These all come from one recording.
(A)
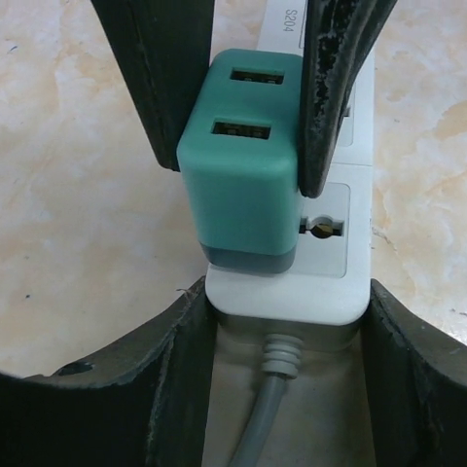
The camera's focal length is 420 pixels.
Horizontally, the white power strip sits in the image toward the right.
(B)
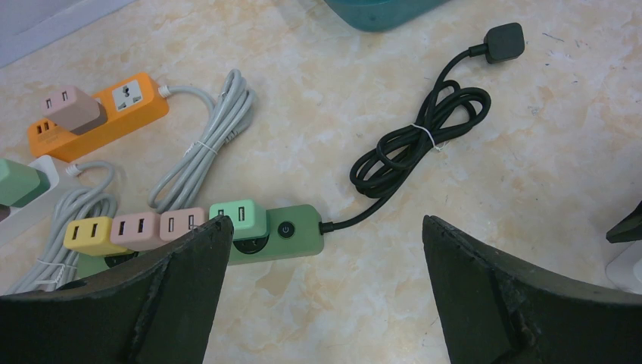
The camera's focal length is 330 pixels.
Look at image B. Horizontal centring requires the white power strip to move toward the right.
